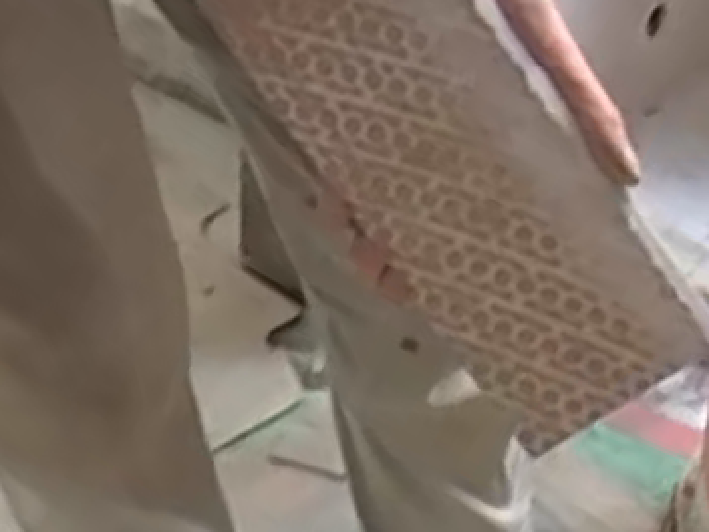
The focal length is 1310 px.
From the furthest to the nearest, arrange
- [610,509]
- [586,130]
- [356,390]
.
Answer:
[610,509] > [356,390] > [586,130]

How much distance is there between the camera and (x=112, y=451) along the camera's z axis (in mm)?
682

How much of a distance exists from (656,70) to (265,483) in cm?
75.9

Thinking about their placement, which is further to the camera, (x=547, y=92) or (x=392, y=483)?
(x=392, y=483)

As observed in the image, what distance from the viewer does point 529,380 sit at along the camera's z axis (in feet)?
2.321

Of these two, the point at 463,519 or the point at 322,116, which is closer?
the point at 322,116

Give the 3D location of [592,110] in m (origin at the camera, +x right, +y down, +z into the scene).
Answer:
(0.122, -0.079, 0.676)

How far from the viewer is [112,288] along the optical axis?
678 millimetres

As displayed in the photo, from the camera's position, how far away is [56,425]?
673mm

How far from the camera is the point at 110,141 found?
67.8 centimetres

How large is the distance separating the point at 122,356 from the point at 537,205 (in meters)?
0.232

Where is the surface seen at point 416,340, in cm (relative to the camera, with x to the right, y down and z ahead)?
(3.9, 4.7, 81.7)

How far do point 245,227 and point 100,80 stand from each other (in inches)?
38.39

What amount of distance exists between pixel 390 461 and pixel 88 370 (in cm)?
28.9

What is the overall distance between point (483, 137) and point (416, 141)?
35 millimetres

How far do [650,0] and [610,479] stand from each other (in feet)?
2.202

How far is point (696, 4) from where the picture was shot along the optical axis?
1685mm

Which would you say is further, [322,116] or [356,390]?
[356,390]

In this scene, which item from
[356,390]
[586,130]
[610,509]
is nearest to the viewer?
[586,130]

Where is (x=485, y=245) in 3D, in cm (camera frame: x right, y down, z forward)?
(6.9, -1.1, 69.5)

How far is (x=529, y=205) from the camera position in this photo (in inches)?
27.02

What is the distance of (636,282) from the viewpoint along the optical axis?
2.236 ft

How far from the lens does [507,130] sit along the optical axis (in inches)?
26.67
